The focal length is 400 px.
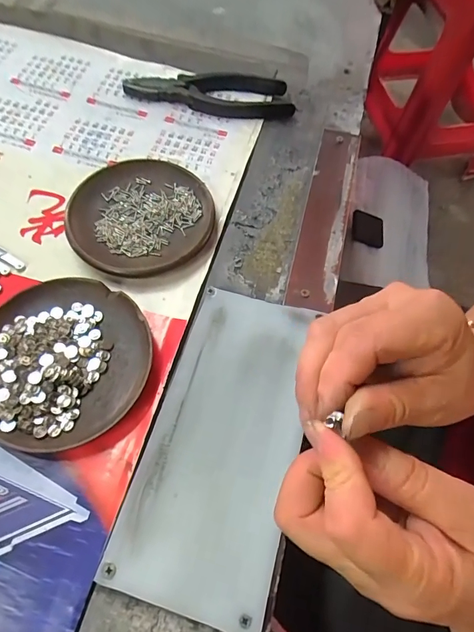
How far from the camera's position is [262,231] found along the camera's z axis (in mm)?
339

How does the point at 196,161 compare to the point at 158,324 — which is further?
the point at 196,161

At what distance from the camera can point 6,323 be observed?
275mm

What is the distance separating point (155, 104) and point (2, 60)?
175 mm

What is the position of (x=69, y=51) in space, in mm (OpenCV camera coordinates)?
(-180, -285, 430)

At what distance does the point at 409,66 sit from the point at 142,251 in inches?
57.01

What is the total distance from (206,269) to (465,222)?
132.3cm

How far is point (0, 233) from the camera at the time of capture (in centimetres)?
32.1

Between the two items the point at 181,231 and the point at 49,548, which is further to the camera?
the point at 181,231

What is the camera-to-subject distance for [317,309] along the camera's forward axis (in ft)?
0.99

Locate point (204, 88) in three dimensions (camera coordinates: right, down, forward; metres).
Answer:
(-0.033, -0.227, 0.400)

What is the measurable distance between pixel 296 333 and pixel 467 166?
4.193 feet

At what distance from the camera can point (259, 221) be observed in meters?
0.34

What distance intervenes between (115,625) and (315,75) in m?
0.51

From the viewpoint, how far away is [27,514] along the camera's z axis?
0.23m

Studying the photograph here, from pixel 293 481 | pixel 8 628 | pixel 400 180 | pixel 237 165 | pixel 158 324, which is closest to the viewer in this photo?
pixel 293 481

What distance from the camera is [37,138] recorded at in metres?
0.37

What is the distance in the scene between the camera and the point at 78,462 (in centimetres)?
24.9

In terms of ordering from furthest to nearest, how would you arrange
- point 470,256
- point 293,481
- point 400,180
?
point 470,256 > point 400,180 > point 293,481

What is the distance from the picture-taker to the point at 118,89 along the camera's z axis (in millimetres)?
407

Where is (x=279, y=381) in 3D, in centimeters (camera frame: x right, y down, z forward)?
(2.9, 4.5, 27.2)

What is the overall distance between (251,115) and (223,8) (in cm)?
19.8

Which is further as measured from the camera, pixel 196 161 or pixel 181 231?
pixel 196 161
